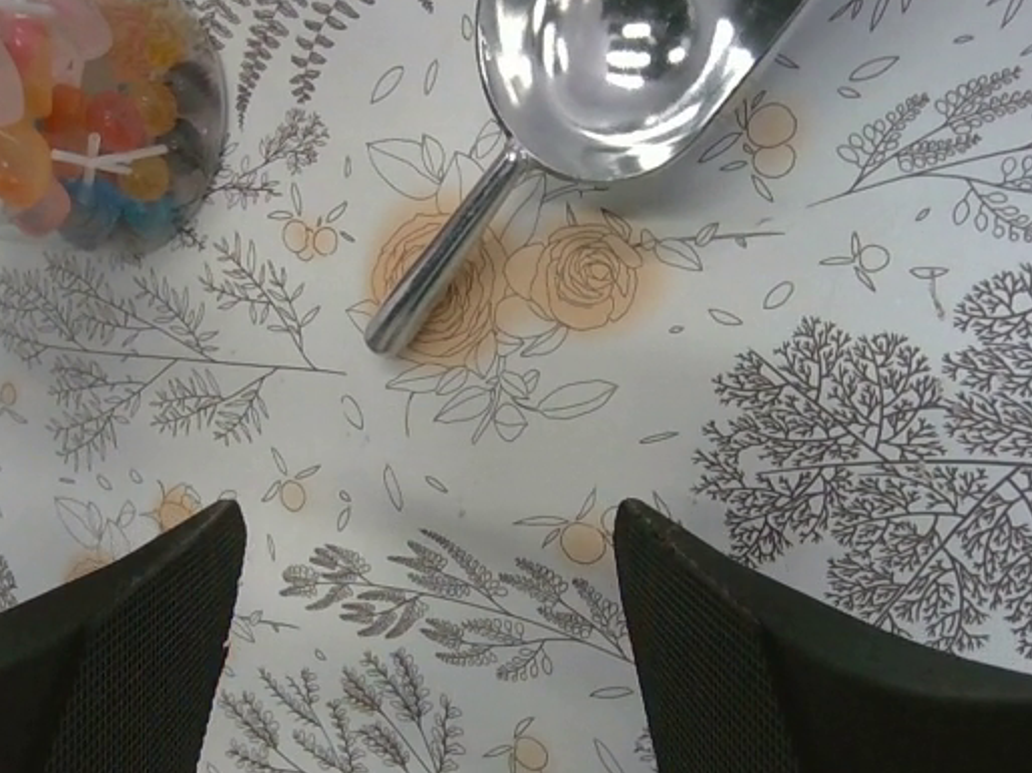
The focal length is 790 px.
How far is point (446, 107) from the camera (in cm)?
20.7
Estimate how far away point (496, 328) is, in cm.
20.6
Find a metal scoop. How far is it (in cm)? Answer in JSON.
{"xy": [619, 31], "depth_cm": 16.1}
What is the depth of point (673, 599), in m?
0.113
